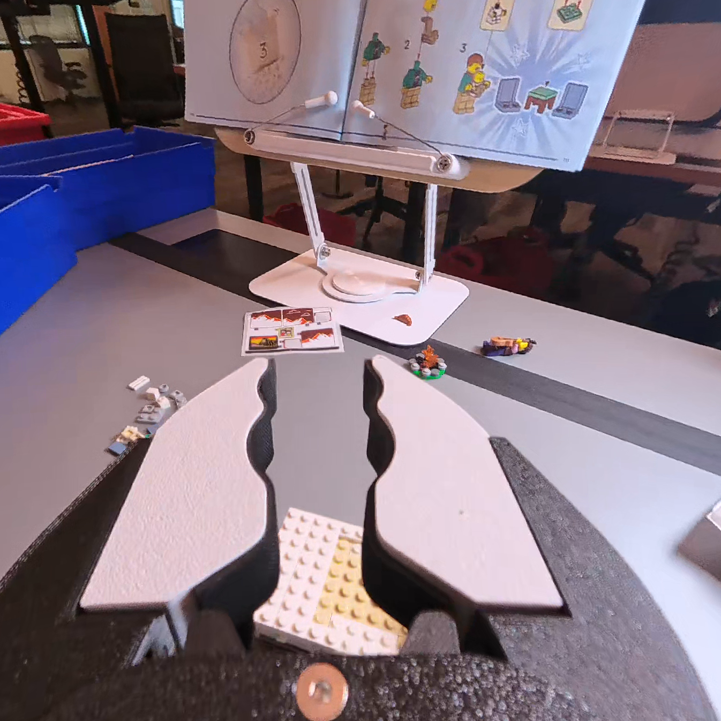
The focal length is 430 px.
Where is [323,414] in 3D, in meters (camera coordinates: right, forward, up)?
(-0.033, 0.341, -0.045)

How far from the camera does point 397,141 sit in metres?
0.364

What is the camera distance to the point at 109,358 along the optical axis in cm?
38.3

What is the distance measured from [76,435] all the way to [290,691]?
0.331 metres

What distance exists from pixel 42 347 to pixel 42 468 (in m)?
0.169

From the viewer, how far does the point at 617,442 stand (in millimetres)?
339

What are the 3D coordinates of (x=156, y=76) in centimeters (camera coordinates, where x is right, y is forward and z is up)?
(-159.3, 333.1, 214.4)

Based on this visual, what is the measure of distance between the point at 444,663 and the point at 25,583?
0.061 meters

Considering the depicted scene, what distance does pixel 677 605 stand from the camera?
0.238 metres

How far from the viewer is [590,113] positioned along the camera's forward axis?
32.4cm

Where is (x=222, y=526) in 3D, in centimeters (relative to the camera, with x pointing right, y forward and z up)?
(-2.4, 7.0, -2.9)

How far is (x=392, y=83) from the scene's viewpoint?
0.356 meters

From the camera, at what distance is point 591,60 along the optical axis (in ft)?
1.039

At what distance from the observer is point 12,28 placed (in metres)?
2.901

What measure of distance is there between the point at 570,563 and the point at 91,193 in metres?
0.672

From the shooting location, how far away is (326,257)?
554mm
